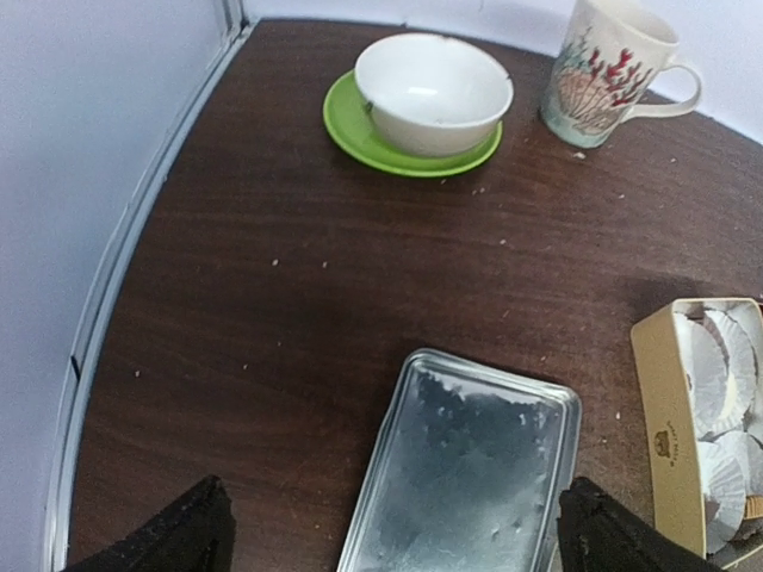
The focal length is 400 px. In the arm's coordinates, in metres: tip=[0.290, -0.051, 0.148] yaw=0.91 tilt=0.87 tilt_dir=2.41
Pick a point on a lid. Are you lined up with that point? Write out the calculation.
Lid: pixel (470, 470)
Spot straight below the gripper: (374, 490)
Offset right in the image ~ 0.056 m
Offset up in the image ~ 0.012 m
Image right, in the arm's axes = (cos(yaw), sin(yaw)) = (cos(0.91), sin(0.91)) = (0.614, 0.790)
Image up, in the arm's axes = (-sin(yaw), cos(yaw)) = (-0.790, 0.614)
Move = offset right * image right + offset up * image up = 0.056 * (0.614, 0.790) + 0.012 * (-0.790, 0.614) = (0.025, 0.052) m
Goal = tip + move = (0.290, -0.051) + (0.025, 0.052) = (0.315, 0.001) m
Length of the move = sqrt(0.025**2 + 0.052**2) = 0.058 m
Lined up (within 0.02 m)? 0.058 >= 0.02, so no
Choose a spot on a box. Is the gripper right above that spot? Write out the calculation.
Box: pixel (680, 503)
Spot straight below the gripper: (374, 490)
Offset right in the image ~ 0.197 m
Offset up in the image ~ -0.028 m
Image right, in the arm's axes = (cos(yaw), sin(yaw)) = (cos(0.91), sin(0.91)) = (0.614, 0.790)
Image up, in the arm's axes = (-sin(yaw), cos(yaw)) = (-0.790, 0.614)
Move = offset right * image right + offset up * image up = 0.197 * (0.614, 0.790) + (-0.028) * (-0.790, 0.614) = (0.143, 0.138) m
Goal = tip + move = (0.290, -0.051) + (0.143, 0.138) = (0.433, 0.087) m
Length of the move = sqrt(0.143**2 + 0.138**2) = 0.199 m
Lined up (within 0.02 m)? 0.199 >= 0.02, so no
